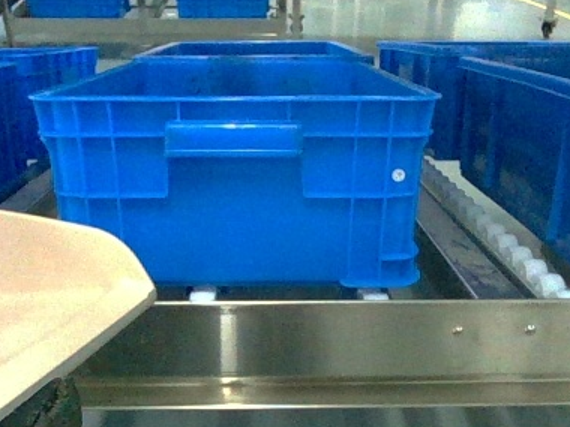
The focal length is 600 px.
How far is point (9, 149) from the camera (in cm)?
85.5
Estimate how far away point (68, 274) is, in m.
0.302
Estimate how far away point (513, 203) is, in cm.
71.6
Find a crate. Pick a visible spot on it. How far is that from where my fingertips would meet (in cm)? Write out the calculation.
Where the fingertips would meet: pixel (317, 397), depth: about 10.1 cm
Crate: pixel (266, 170), depth: about 46.2 cm
Forward = object depth - fingertip depth = 46.2 - 10.1 = 36.1 cm
Right of the fingertips: about -0.7 cm
Down from the fingertips: about -9.4 cm
Straight-line distance = sqrt(forward^2 + right^2 + down^2) = sqrt(36.1^2 + (-0.7)^2 + (-9.4)^2) = 37.3 cm
